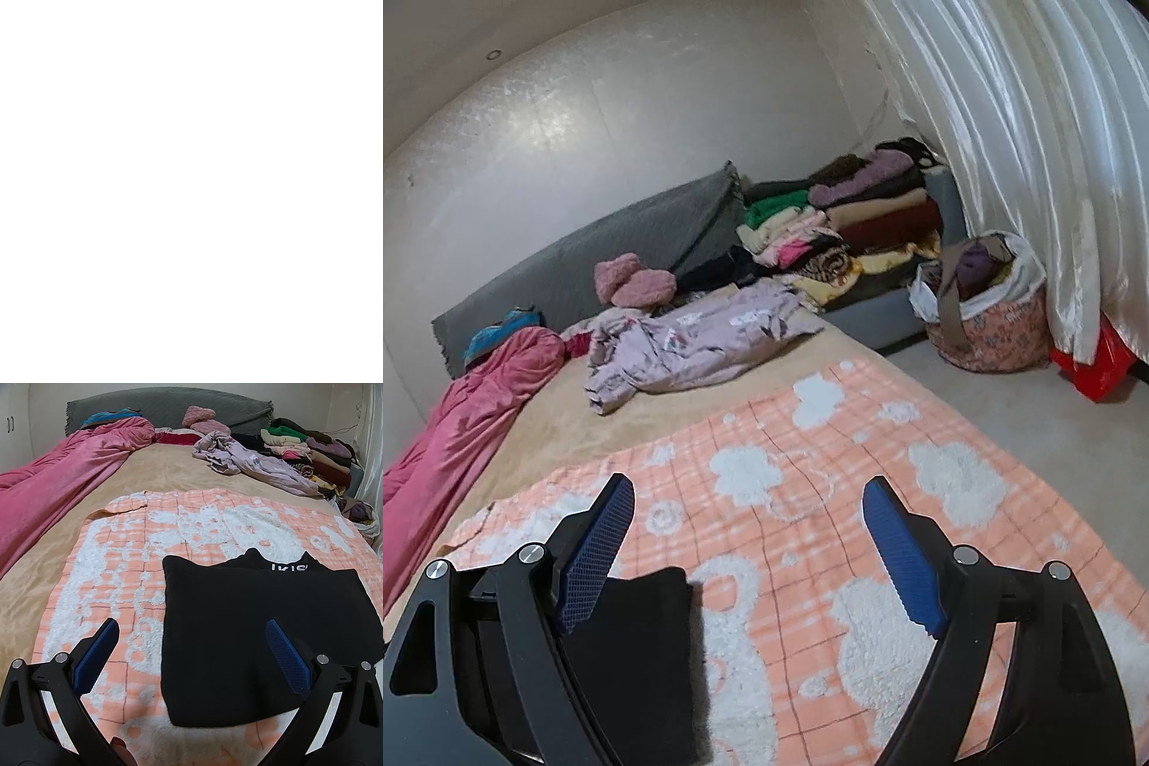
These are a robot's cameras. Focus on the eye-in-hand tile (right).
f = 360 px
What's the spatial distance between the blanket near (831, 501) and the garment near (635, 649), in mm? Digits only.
264

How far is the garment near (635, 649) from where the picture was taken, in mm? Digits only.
242

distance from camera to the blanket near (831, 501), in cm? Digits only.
39.3

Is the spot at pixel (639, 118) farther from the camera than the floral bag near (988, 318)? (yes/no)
yes

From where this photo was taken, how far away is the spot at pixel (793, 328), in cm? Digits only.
86.7

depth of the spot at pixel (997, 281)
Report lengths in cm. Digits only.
107.3

